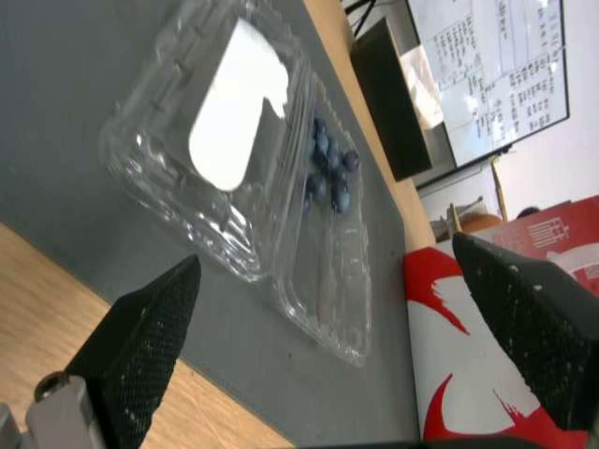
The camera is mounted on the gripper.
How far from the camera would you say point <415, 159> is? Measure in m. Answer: Estimated at 0.630 m.
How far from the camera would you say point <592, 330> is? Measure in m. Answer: Estimated at 0.065 m.
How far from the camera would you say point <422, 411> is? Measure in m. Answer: Estimated at 0.417 m.
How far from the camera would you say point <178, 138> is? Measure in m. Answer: Estimated at 0.179 m.
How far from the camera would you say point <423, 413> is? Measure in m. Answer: Estimated at 0.415 m.
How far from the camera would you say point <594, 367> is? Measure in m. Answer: Estimated at 0.063 m.
